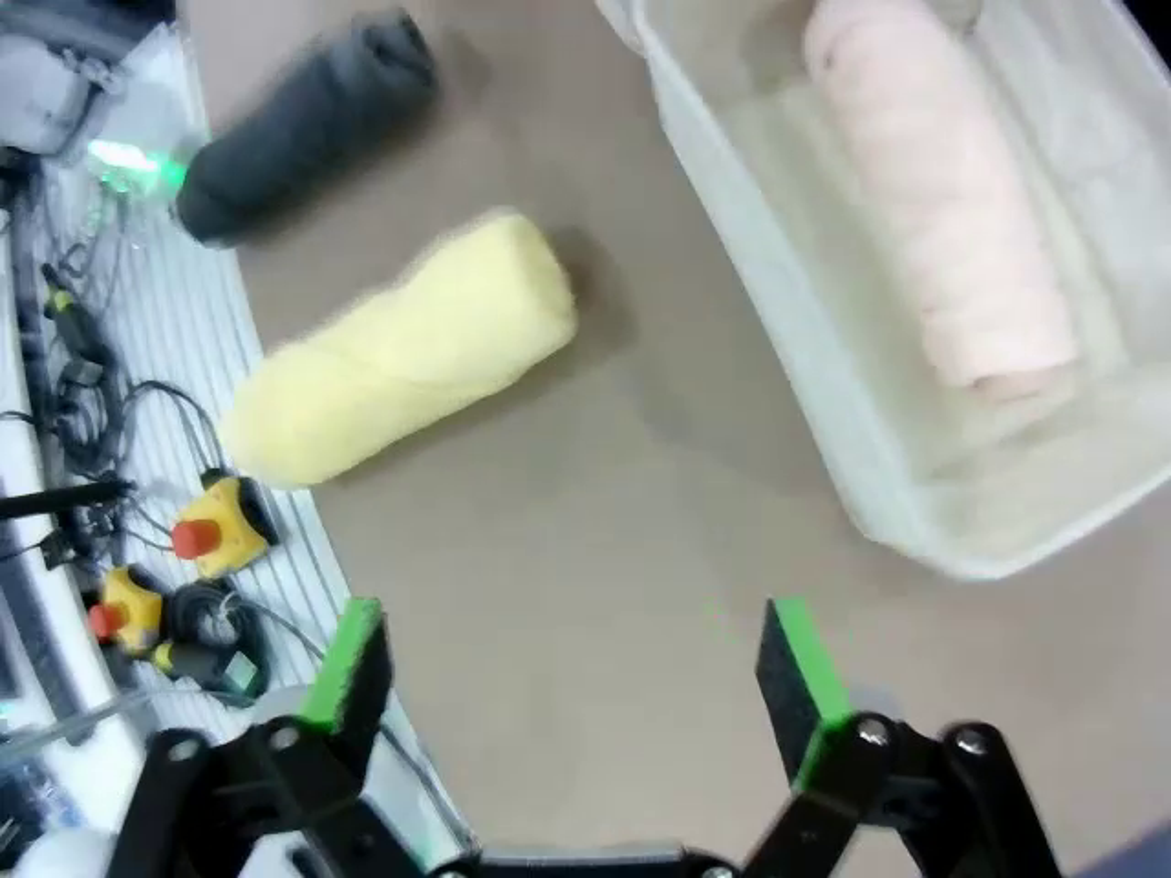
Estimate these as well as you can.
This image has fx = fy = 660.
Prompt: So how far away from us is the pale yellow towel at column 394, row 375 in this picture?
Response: Approx. 0.332 m.

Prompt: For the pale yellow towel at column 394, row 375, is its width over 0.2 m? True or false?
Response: False.

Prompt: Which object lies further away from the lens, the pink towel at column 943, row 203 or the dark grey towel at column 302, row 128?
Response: The dark grey towel.

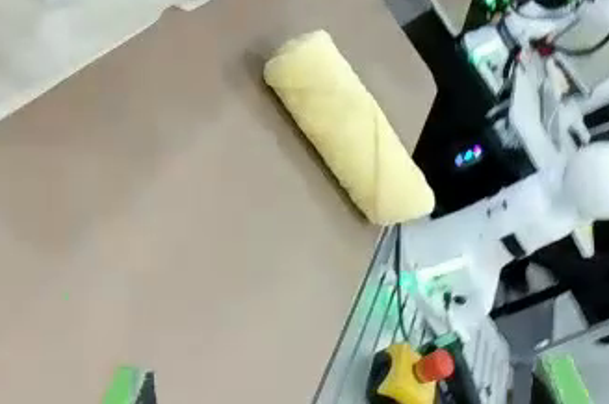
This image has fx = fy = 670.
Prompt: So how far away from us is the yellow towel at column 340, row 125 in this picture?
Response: Approx. 0.673 m.

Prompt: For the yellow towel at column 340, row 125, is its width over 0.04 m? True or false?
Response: True.

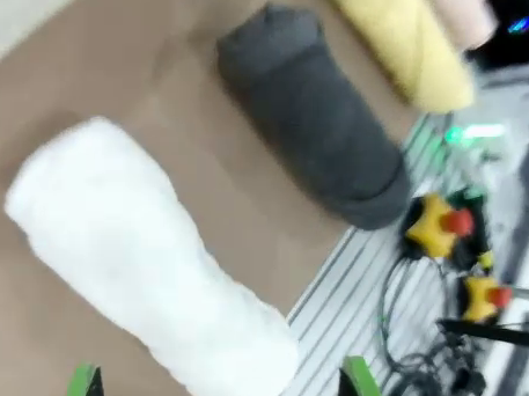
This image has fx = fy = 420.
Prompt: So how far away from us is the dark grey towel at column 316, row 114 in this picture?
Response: Approx. 0.285 m.

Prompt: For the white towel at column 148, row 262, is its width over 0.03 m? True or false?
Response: True.

